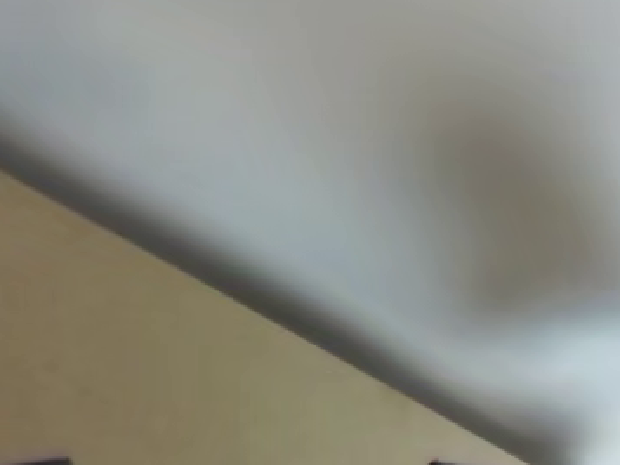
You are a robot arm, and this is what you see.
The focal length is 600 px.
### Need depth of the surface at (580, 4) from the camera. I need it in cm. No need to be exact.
Approximately 44 cm

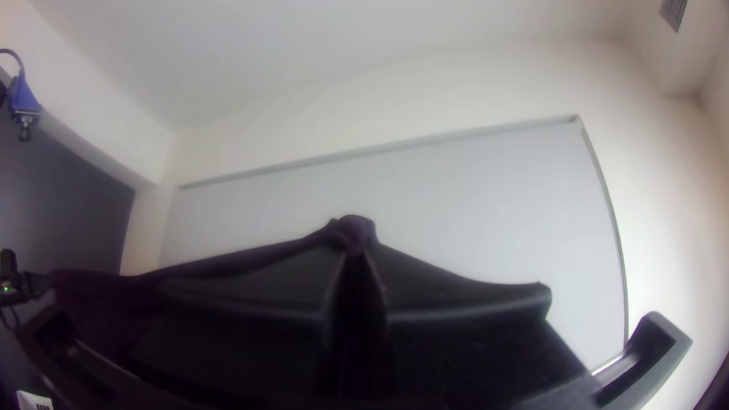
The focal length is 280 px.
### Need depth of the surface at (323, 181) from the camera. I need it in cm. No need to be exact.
Approximately 92 cm

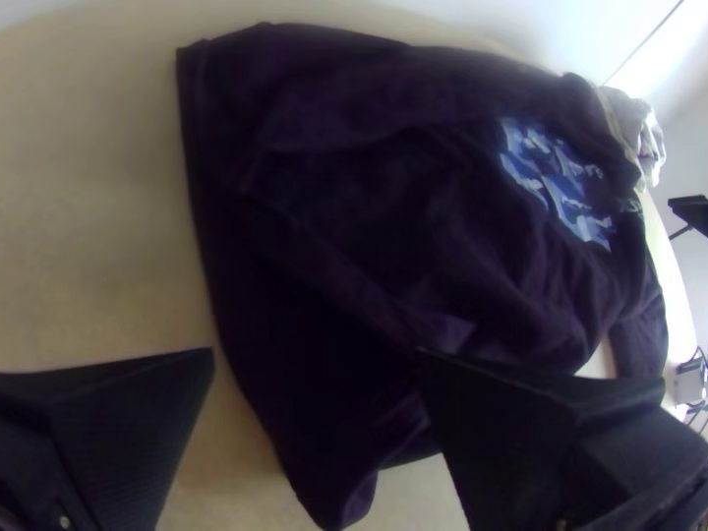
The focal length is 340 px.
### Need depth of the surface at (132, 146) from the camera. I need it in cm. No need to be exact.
Approximately 17 cm

